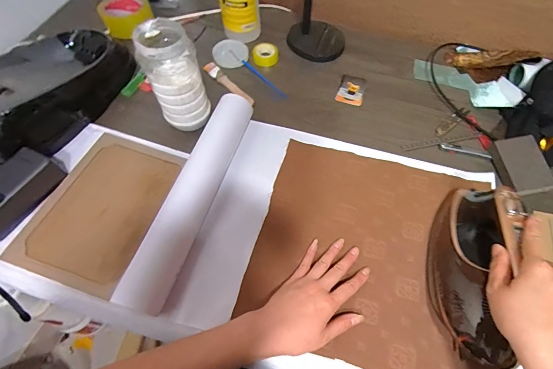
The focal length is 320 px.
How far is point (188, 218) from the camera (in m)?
0.459
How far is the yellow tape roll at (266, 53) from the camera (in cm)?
65.9
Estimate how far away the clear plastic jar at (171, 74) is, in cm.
49.9
